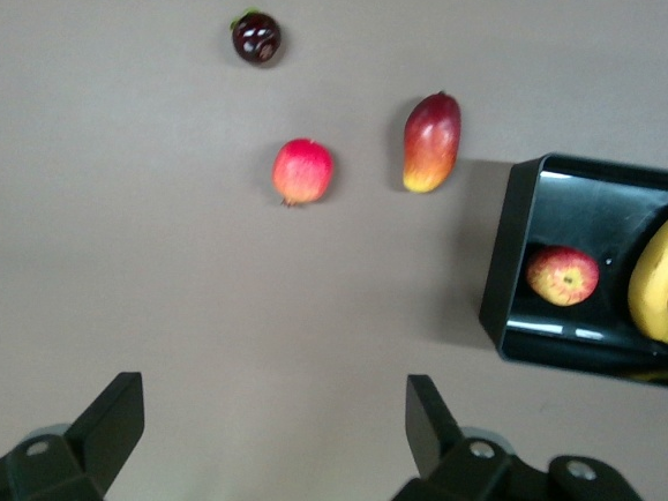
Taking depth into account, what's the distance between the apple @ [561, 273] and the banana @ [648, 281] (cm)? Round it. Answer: 12 centimeters.
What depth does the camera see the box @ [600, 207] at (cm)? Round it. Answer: 58 centimeters.
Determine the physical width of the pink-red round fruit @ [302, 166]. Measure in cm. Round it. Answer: 7 centimeters.
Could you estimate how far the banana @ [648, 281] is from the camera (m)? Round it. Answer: 0.55 meters.
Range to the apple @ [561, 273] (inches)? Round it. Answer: 21 inches.
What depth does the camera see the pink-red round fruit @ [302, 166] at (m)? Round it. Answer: 0.53 meters.
